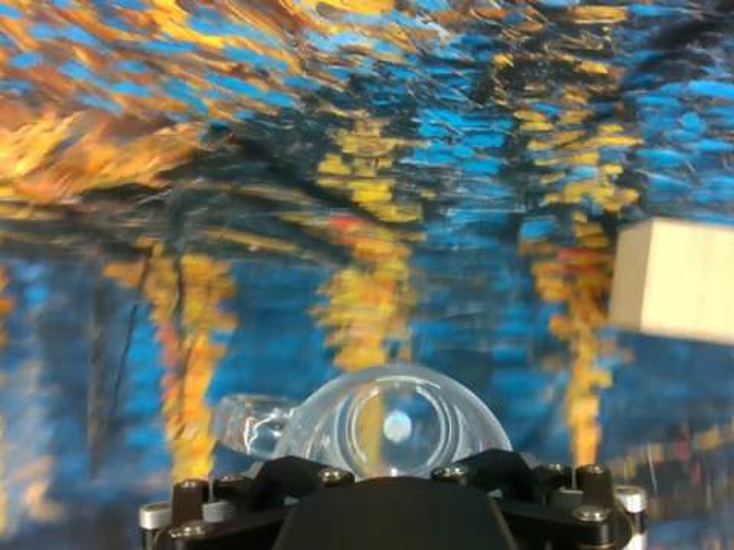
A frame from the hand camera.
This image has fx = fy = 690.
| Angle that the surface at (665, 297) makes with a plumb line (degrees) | 88 |
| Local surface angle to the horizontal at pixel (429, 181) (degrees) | 0 |
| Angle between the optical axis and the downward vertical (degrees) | 3 |
